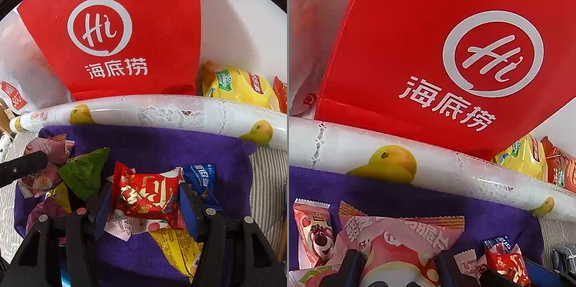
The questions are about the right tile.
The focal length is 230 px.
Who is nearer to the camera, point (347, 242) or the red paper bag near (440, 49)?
point (347, 242)

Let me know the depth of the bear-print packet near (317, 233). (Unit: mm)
around 140 mm

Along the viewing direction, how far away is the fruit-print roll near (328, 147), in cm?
around 15.2 cm

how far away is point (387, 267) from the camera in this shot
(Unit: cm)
around 9.0 cm

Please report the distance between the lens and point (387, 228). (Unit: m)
around 0.109 m

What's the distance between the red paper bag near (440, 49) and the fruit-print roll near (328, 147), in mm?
around 109 mm

